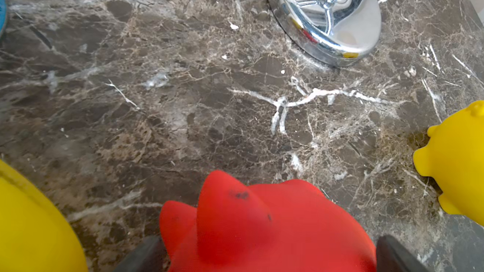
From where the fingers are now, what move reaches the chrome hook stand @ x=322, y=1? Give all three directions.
right by 56 millimeters, then up by 67 millimeters, then forward by 205 millimeters
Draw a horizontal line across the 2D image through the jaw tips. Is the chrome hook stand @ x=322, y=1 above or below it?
above
